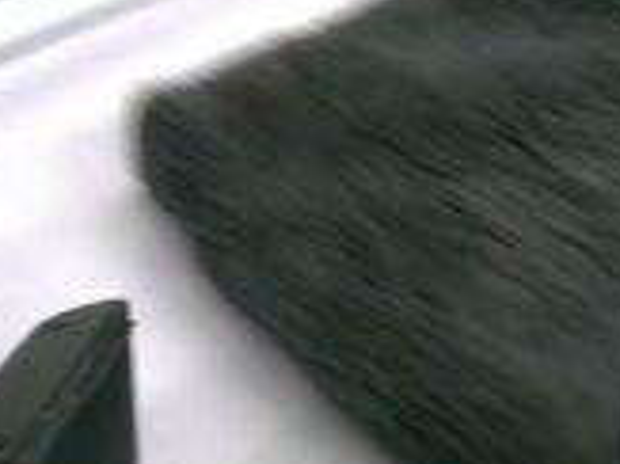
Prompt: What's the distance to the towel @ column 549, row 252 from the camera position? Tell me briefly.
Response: Roughly 6.7 inches from the viewpoint.

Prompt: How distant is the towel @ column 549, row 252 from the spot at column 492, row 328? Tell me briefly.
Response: Around 0.9 inches, point to point.

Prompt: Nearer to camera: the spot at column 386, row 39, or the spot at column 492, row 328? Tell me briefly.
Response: The closer one is the spot at column 492, row 328.

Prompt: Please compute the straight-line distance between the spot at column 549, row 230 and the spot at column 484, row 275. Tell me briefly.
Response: Straight line: 0.8 inches.

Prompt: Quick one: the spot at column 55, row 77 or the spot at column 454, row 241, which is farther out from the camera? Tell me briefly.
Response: The spot at column 55, row 77 sits farther back.

